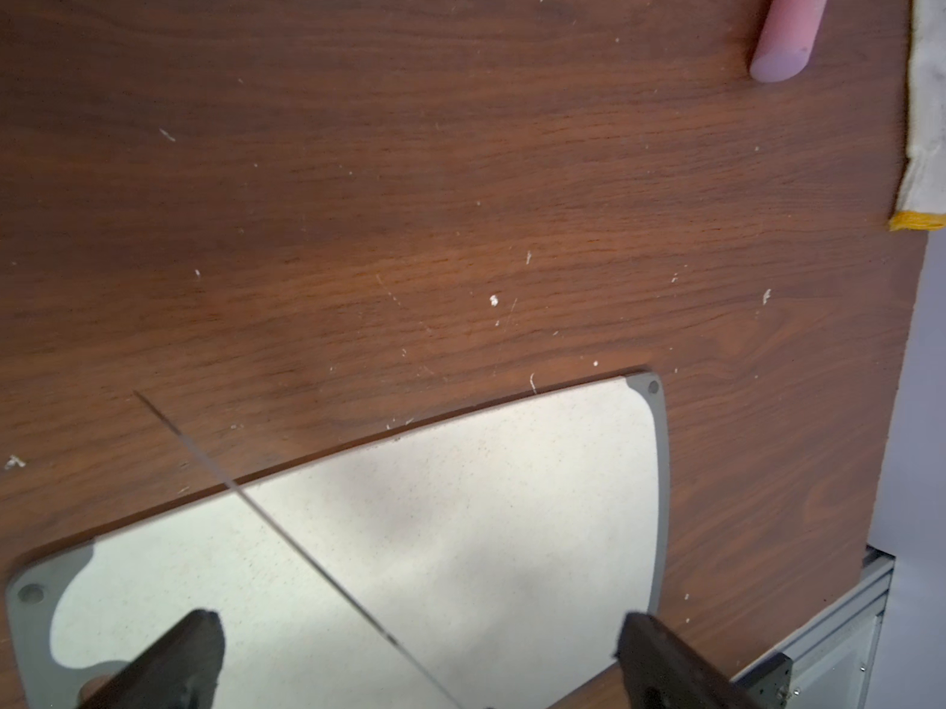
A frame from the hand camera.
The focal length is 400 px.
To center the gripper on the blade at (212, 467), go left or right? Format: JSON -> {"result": "left"}
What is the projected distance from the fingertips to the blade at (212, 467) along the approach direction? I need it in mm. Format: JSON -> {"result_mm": 73}
